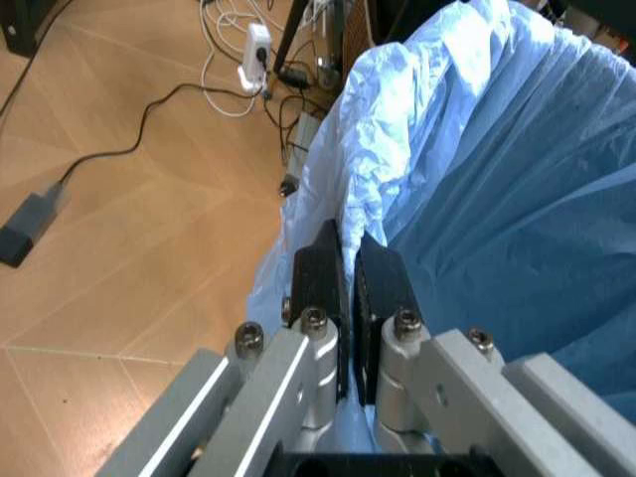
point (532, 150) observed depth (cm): 17
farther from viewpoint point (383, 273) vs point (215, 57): point (215, 57)
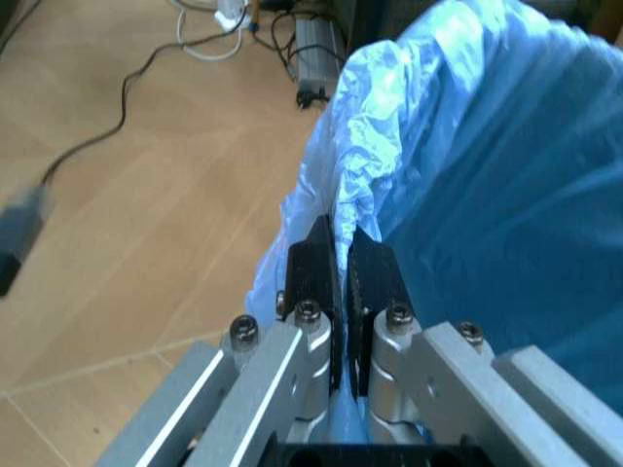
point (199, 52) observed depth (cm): 90
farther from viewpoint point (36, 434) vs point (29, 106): point (29, 106)
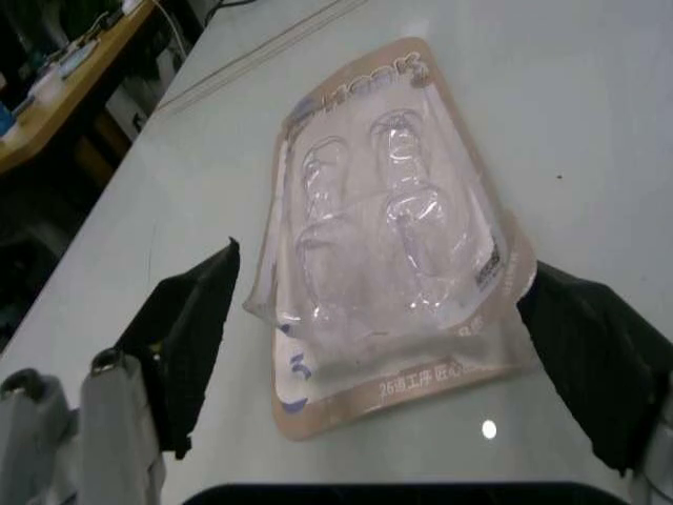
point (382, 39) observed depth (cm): 24
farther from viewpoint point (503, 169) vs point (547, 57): point (547, 57)
